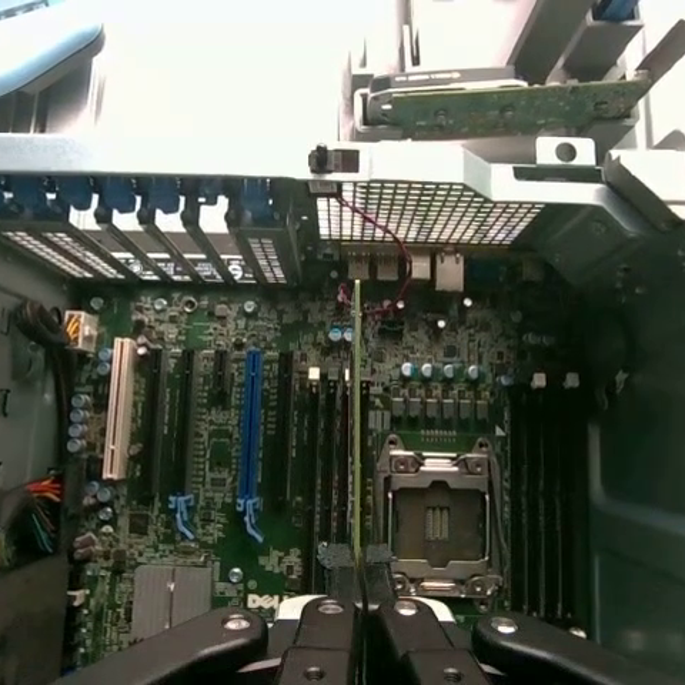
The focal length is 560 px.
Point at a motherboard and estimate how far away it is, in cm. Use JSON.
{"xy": [220, 438], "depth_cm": 34.9}
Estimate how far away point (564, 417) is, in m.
0.345
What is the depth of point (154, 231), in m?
0.268
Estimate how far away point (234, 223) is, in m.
0.256
